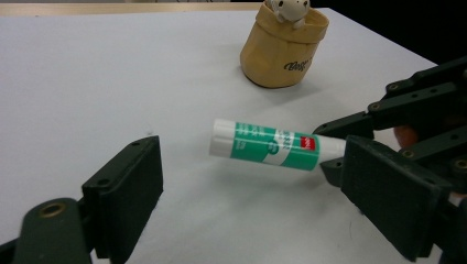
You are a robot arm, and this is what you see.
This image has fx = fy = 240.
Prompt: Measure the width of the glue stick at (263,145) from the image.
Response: 2.3 centimeters

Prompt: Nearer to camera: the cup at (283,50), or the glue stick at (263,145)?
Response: the glue stick

